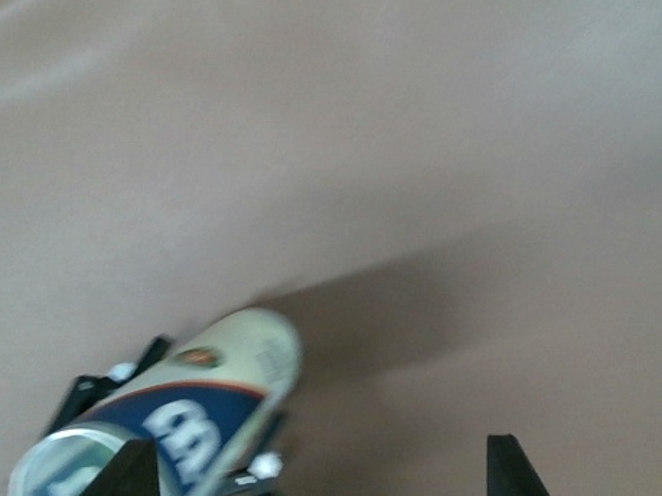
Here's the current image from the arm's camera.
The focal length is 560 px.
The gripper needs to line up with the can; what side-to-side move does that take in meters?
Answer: About 0.069m to the left.
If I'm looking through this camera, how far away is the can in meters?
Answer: It's 0.296m away.
